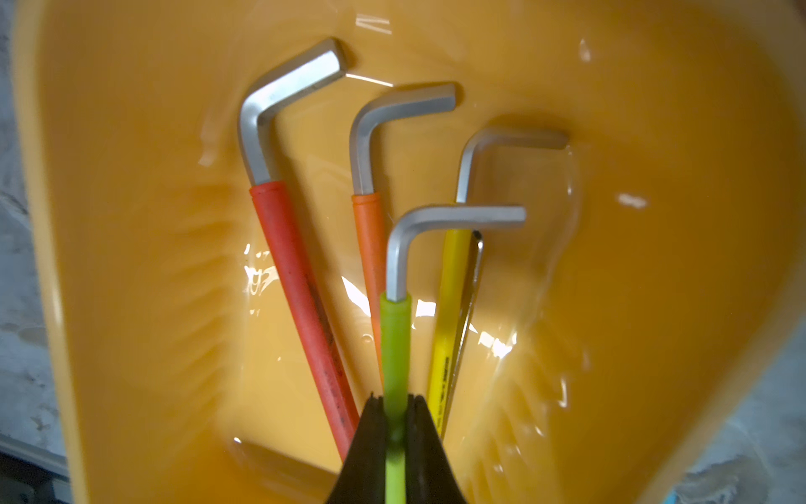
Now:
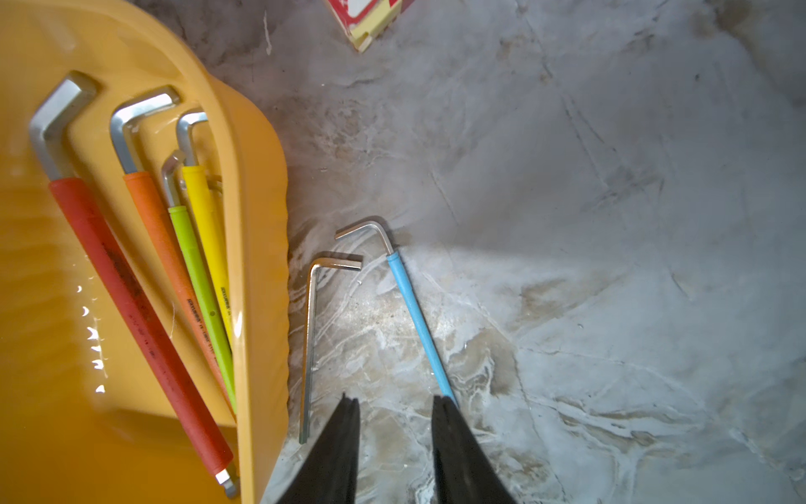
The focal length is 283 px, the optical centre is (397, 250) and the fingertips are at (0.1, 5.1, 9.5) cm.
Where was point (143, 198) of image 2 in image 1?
[370, 229]
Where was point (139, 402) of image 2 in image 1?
[272, 438]
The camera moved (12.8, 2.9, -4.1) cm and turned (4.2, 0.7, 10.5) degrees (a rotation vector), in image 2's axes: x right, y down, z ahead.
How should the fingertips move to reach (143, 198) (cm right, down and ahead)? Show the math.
Match in image 1: (370, 229)
Lens distortion: small
Corrected for the turn = (370, 229) rotated by (-4.2, -0.7, -10.5) degrees = (365, 255)
Shift in x = 365 − 143 = 222 px
Pixels from centre = 365 − 397 = -32 px
Depth = (focal length × move right − pixels from centre × move ahead) / shift = (283 × 12.8 − (-32) × (-4.1)) / 222 = (3622.4 − 131.2) / 222 = 3491.2 / 222 = 15.7 cm
Right of the camera ≈ -14.1 cm
Down from the camera ≈ -2.7 cm
Offset = (right, down, depth) − fingertips = (-14.1, -2.7, 15.7) − (0.1, 5.1, 9.5) = (-14.2, -7.8, 6.2) cm
Is that point where the fingertips would close? no
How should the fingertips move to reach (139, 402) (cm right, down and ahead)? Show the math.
Match in image 1: (272, 438)
Lens distortion: small
Corrected for the turn = (272, 438) rotated by (-4.2, -0.7, -10.5) degrees = (301, 492)
Shift in x = 301 − 139 = 162 px
Pixels from centre = 301 − 397 = -96 px
Depth = (focal length × move right − pixels from centre × move ahead) / shift = (283 × 12.8 − (-96) × (-4.1)) / 162 = (3622.4 − 393.6) / 162 = 3228.8 / 162 = 19.9 cm
Right of the camera ≈ -18.2 cm
Down from the camera ≈ 10.0 cm
Offset = (right, down, depth) − fingertips = (-18.2, 10.0, 19.9) − (0.1, 5.1, 9.5) = (-18.3, 4.9, 10.4) cm
Is that point where the fingertips would close? no
